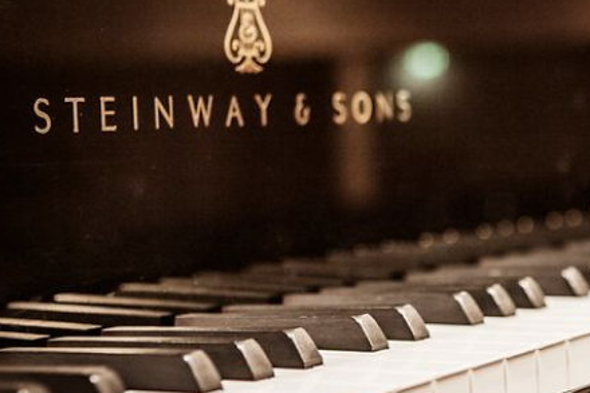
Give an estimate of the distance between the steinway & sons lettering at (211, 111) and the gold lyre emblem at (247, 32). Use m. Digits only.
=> 0.050
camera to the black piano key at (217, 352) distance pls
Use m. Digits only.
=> 0.808
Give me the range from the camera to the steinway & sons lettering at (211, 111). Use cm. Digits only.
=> 101.9
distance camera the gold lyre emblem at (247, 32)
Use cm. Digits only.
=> 104.6
